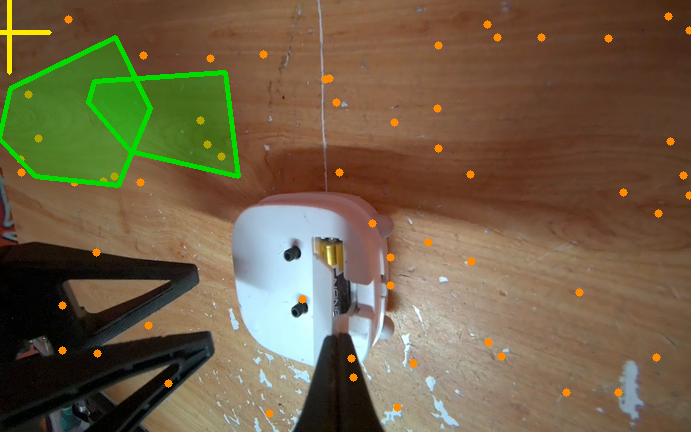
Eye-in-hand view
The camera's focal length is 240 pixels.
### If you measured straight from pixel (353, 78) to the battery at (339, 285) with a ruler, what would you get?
0.109 metres.

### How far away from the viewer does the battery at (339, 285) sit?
0.116 metres.

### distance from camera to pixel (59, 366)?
0.086 metres.

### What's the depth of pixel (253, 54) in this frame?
0.167 metres.

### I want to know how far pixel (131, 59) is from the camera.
0.218 metres.

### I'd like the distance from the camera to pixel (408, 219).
0.144 metres.

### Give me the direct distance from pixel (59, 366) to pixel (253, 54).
0.176 metres.

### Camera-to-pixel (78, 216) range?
0.310 metres.

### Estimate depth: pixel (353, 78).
0.142 metres.

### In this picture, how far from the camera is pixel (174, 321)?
0.263 metres.

